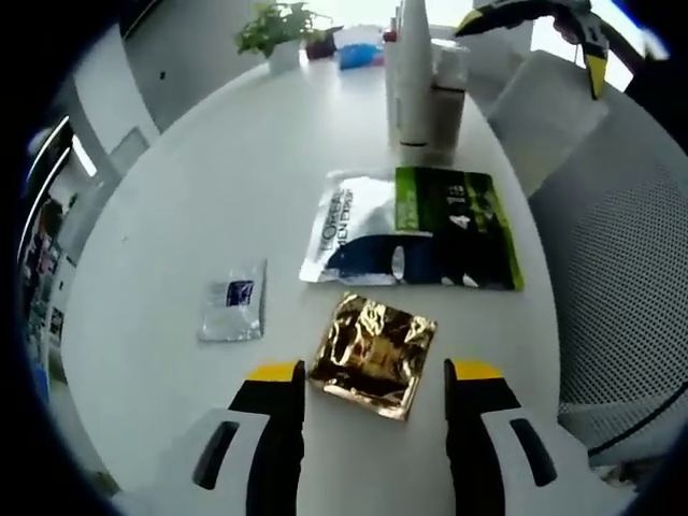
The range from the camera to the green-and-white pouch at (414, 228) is 16cm.
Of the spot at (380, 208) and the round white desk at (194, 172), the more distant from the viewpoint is the round white desk at (194, 172).
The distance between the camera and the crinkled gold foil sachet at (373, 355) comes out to 13cm.
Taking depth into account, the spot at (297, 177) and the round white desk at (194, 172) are 22cm apart.
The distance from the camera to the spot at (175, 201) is 23cm.
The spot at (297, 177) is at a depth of 21cm.
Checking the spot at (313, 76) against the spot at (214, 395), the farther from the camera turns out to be the spot at (313, 76).
